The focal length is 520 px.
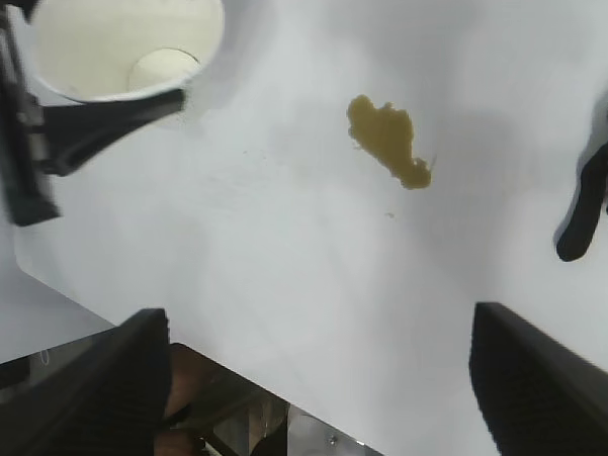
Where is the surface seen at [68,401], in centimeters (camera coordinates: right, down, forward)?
(-3.6, 2.6, 8.1)

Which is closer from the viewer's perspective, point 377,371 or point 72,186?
point 377,371

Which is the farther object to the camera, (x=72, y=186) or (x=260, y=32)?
(x=72, y=186)

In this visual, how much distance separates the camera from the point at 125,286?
56.8cm

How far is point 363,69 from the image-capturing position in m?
0.362

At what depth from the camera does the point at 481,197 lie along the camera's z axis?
12.57 inches

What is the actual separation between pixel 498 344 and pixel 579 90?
227mm

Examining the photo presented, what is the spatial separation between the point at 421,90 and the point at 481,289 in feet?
0.438

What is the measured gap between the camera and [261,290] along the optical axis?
17.40 inches

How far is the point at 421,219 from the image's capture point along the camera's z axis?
1.136 ft

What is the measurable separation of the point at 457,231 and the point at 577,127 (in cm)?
9.0

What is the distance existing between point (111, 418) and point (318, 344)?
1.067 ft

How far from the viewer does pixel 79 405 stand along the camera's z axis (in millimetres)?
80

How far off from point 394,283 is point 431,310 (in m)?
0.032

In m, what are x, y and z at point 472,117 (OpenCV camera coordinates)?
(0.104, -0.068, 0.317)

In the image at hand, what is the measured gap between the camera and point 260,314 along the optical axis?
1.461 feet

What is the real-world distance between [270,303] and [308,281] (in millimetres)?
46

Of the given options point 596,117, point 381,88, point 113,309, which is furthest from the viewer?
point 113,309

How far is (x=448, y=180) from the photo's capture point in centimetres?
33.1

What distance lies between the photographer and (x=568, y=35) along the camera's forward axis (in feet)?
0.916

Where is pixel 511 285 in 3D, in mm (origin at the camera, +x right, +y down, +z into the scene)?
(125, 35, 315)

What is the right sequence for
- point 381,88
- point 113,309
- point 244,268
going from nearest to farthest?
point 381,88
point 244,268
point 113,309

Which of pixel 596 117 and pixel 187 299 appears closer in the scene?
pixel 596 117
